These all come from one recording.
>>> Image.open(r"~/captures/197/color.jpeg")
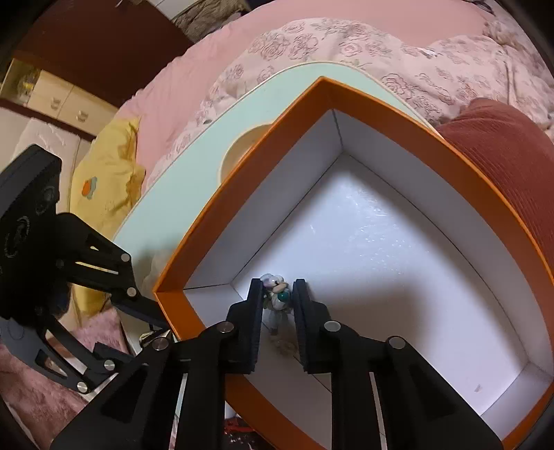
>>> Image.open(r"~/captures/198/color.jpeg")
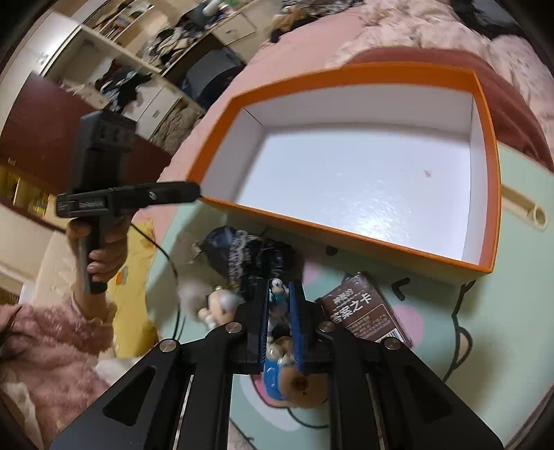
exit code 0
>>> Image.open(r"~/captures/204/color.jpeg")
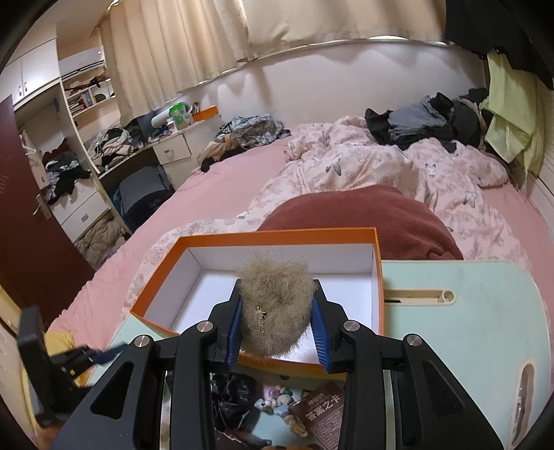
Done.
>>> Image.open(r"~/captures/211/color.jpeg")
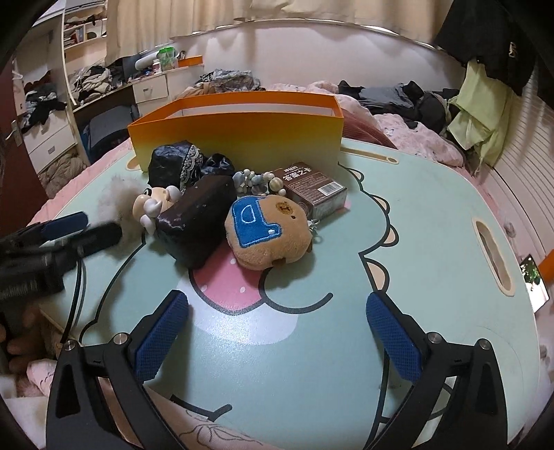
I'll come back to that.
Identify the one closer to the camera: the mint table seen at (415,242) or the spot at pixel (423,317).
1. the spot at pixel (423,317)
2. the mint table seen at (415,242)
1
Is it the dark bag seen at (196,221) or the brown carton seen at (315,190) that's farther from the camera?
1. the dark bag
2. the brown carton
2
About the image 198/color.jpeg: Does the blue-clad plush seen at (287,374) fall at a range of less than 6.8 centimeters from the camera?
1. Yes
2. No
2
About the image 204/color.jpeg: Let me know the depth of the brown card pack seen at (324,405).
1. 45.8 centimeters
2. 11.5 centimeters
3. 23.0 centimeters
2
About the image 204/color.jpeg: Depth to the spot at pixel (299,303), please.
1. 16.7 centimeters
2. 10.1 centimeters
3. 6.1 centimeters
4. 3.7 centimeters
2
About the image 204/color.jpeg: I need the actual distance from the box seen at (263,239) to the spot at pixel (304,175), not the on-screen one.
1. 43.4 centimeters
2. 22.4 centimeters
1
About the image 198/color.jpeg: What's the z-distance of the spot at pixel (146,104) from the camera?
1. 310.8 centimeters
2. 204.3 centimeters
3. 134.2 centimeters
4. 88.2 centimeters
3
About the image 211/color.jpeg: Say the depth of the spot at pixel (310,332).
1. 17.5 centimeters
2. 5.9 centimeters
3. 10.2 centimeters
3
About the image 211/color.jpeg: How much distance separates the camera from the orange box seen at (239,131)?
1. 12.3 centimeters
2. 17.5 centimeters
2
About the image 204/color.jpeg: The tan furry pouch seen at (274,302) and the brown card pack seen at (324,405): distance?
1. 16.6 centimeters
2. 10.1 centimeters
2
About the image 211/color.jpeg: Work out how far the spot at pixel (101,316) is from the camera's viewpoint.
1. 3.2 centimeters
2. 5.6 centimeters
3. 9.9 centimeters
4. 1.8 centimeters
3
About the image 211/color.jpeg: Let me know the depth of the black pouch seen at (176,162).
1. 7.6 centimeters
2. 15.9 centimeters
2
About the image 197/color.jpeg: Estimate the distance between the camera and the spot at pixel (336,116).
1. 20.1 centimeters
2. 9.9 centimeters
2
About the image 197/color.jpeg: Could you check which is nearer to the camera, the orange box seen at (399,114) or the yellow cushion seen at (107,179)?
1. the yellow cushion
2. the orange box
2
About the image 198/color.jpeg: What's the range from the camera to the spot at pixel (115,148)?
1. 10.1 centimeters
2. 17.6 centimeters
2
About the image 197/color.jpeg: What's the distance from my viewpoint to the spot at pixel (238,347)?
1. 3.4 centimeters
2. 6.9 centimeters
2
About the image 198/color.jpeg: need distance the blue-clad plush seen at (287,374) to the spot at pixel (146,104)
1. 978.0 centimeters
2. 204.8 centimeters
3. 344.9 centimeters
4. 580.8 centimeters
2
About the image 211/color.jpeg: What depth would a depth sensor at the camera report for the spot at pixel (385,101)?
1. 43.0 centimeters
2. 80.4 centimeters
2
